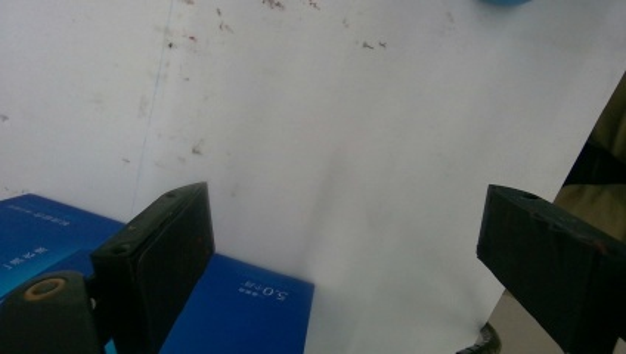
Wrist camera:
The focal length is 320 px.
<question>Looking at this photo, is the spot at pixel [251, 68] or the spot at pixel [521, 223] farther from where the picture was taken?
a: the spot at pixel [251, 68]
b: the spot at pixel [521, 223]</question>
<answer>a</answer>
<question>If I'm looking through this camera, how far away is the spot at pixel [558, 307]?
a: 0.068 m
b: 0.217 m
c: 0.122 m</question>
<answer>a</answer>
<question>How far does the spot at pixel [544, 186] lie from the point of view of this shot?
a: 0.364 m
b: 0.226 m
c: 0.087 m
d: 0.140 m</question>
<answer>b</answer>
<question>Give me the range from the camera to the spot at pixel [241, 280].
a: 0.133 m
b: 0.077 m
c: 0.232 m</question>
<answer>c</answer>
